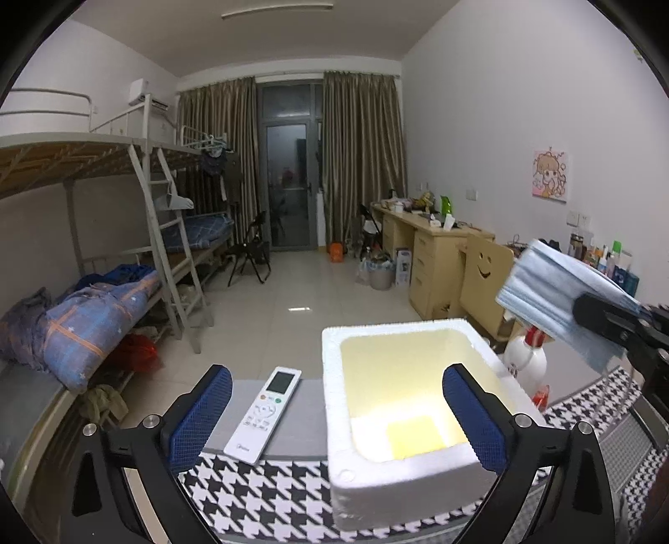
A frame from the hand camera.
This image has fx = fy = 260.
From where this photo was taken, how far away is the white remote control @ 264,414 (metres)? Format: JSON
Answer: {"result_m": 0.33}
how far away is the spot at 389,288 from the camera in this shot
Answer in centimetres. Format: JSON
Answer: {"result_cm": 260}
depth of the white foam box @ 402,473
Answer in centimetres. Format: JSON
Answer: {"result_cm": 13}
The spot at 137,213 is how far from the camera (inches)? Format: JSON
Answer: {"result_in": 88}
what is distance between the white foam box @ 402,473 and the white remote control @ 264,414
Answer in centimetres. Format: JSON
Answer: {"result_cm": 26}
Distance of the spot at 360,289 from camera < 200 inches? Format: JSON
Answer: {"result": true}
